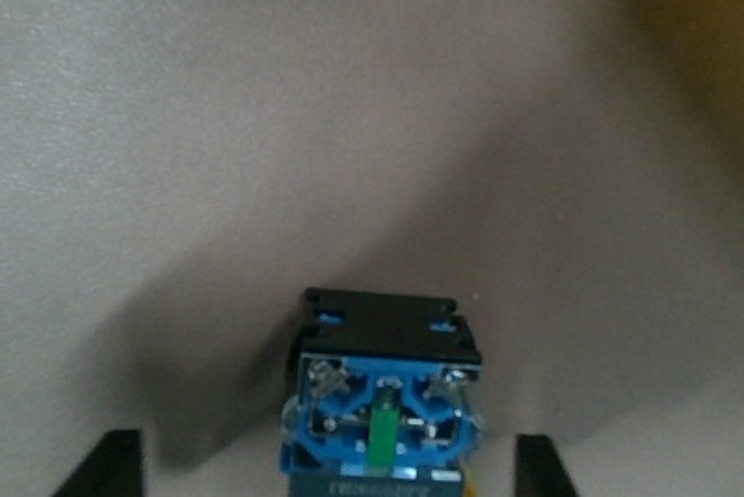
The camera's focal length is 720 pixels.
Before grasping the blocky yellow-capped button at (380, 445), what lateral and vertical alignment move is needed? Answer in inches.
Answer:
Right 0.4in; up 0.8in.
